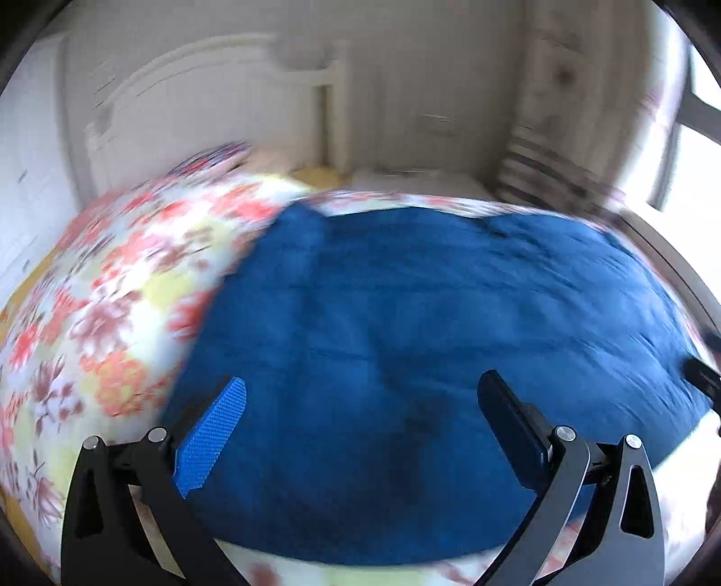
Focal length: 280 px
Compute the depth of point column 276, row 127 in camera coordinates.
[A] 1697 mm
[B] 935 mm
B
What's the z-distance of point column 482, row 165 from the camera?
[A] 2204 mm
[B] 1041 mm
B
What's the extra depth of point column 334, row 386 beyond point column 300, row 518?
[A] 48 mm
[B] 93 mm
A
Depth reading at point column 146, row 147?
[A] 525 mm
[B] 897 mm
B
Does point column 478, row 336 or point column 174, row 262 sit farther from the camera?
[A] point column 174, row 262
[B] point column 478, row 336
A
